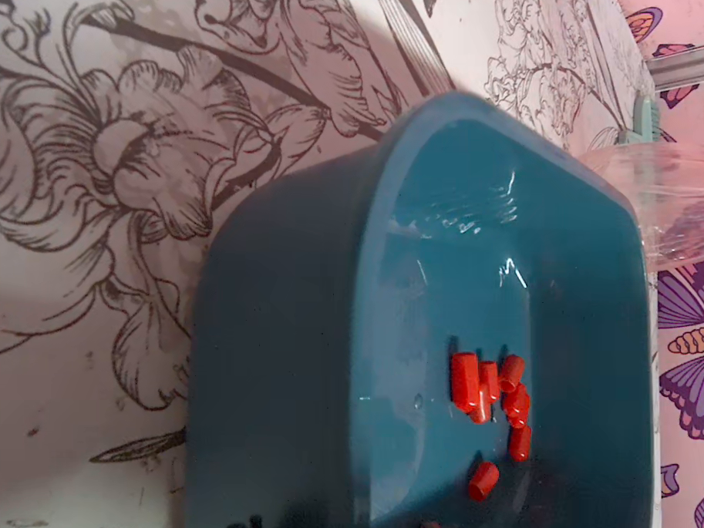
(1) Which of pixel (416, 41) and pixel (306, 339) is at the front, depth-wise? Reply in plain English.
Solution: Looking at pixel (416, 41) and pixel (306, 339), the camera sits closer to pixel (306, 339).
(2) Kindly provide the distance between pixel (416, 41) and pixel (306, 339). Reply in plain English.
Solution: Straight-line distance, pixel (416, 41) to pixel (306, 339): 17.5 cm.
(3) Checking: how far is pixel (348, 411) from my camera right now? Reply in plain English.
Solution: In camera coordinates, pixel (348, 411) has a depth of 8.0 cm.
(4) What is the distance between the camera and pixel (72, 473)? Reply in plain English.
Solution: The camera sees pixel (72, 473) at a depth of 11.1 cm.
